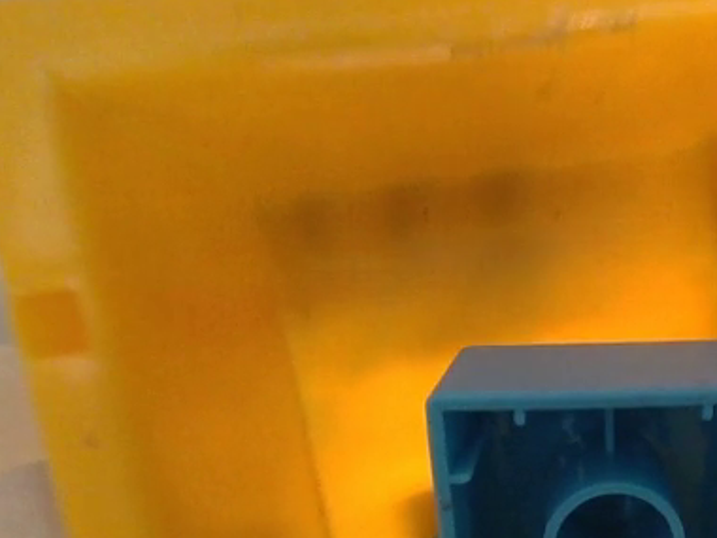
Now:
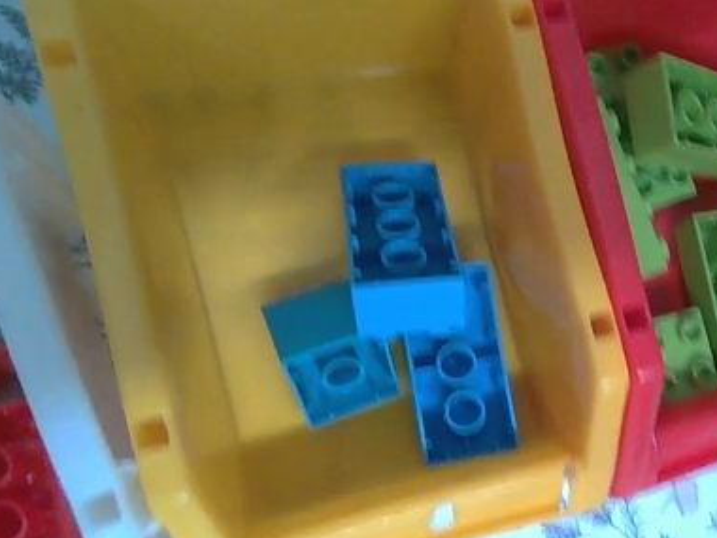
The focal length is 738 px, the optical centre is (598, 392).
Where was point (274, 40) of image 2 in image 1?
[458, 140]
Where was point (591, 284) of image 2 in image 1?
out of view
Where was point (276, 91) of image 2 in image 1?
[449, 188]
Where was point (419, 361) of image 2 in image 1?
out of view
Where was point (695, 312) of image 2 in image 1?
out of view
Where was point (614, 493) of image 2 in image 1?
out of view
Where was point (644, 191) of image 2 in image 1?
out of view
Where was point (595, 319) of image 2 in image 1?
out of view
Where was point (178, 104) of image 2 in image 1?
[300, 214]
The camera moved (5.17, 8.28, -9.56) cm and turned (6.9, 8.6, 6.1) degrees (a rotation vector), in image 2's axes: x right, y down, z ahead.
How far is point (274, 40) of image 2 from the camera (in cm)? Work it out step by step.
In image 1: (458, 140)
Lens distortion: small
Corrected for the turn = (458, 140) rotated by (-6.9, -8.6, -6.1) degrees = (324, 249)
Shift in y = 249 - 40 = 209 px
Pixels from centre = 249 - 392 = -143 px
Depth = (focal length × move down - pixels from centre × move ahead) / shift = (738 × 8.28 - (-143) × (-9.56)) / 209 = (6110.64 - 1367.08) / 209 = 4743.56 / 209 = 22.7 cm
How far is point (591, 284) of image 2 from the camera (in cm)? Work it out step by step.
In image 1: out of view, so can't triangulate
Estimated depth ≈ 20.2 cm
